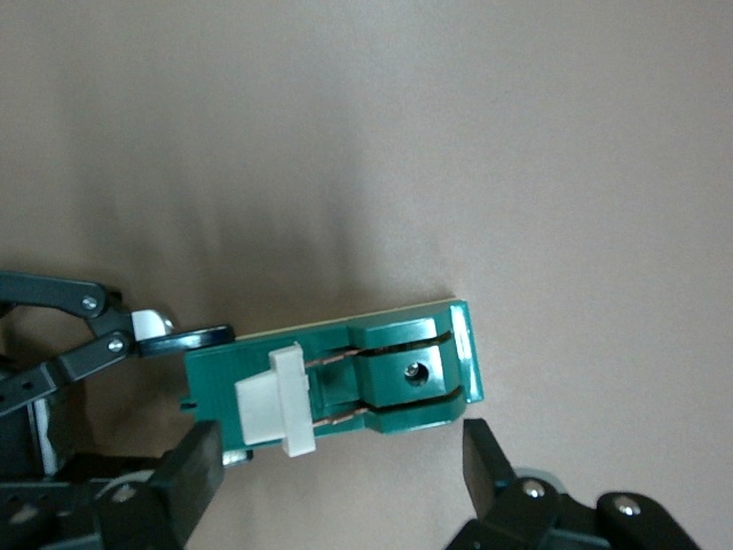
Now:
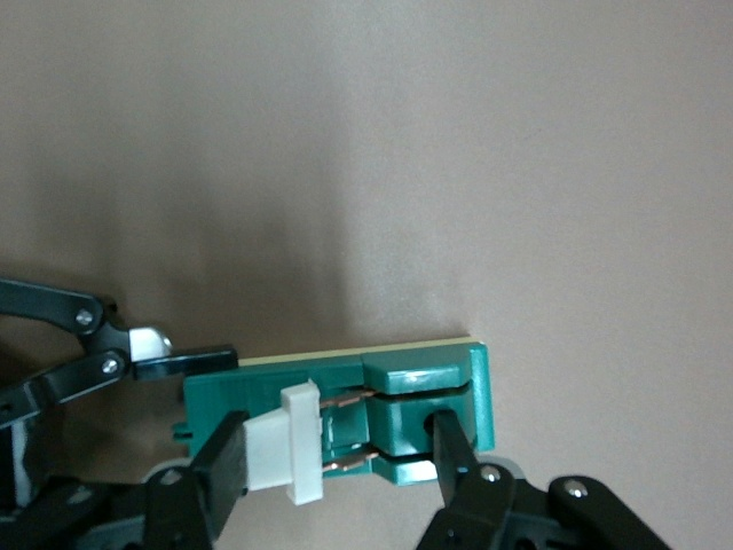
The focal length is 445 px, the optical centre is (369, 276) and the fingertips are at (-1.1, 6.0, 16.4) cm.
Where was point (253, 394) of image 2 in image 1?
[248, 361]
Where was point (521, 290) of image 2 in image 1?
[502, 248]
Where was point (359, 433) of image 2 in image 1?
[349, 392]
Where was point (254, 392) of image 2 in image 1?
[249, 359]
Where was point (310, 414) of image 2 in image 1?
[296, 371]
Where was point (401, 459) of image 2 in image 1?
[386, 410]
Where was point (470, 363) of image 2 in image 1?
[449, 316]
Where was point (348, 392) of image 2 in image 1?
[335, 353]
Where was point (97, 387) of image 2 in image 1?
[107, 365]
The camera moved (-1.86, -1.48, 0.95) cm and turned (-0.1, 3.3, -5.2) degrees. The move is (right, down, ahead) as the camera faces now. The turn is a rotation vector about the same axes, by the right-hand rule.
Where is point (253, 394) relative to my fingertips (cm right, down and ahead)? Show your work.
Same point in image 1: (248, 361)
Lens distortion: small
Without the rotation = (248, 361) rotated by (0.1, -3.3, 5.2) degrees = (213, 349)
Disparity in y = 349 − 394 = -45 px
Pixels from centre = 349 − 276 = 73 px
Depth = (focal length × move down − pixels from centre × move ahead) ÷ disparity = (445 × (-1.48) − 73 × 0.95) ÷ (-45) = (-658.6 − 69.35) ÷ (-45) = -727.95 ÷ (-45) = 16.2 cm
Right of the camera = (x − centre x) × depth ÷ focal length = (253 − 369) × 16.2 ÷ 445 = -4.2 cm
Down from the camera = (y − centre y) × depth ÷ focal length = (394 − 276) × 16.2 ÷ 445 = 4.3 cm
From the fingertips = (right, down, depth) − fingertips = (-4.2, 4.3, 16.2) − (-1.1, 6.0, 16.4) = (-3.1, -1.7, -0.2) cm
Between the fingers? maybe
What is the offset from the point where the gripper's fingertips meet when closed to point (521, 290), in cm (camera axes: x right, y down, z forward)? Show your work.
Same point in image 1: (502, 248)
Lens distortion: small
Without the rotation = (502, 248) rotated by (0.1, -3.3, 5.2) degrees = (477, 258)
Disparity in x = 477 − 521 = -44 px
Pixels from centre = 477 − 369 = 108 px
Depth = (focal length × move right − pixels from centre × move ahead) ÷ disparity = (445 × (-1.86) − 108 × 0.95) ÷ (-44) = (-827.7 − 102.6) ÷ (-44) = -930.3 ÷ (-44) = 21.1 cm
Right of the camera = (x − centre x) × depth ÷ focal length = (521 − 369) × 21.1 ÷ 445 = 7.2 cm
Down from the camera = (y − centre y) × depth ÷ focal length = (290 − 276) × 21.1 ÷ 445 = 0.7 cm
From the fingertips = (right, down, depth) − fingertips = (7.2, 0.7, 21.1) − (-1.1, 6.0, 16.4) = (8.3, -5.3, 4.7) cm
Between the fingers? no
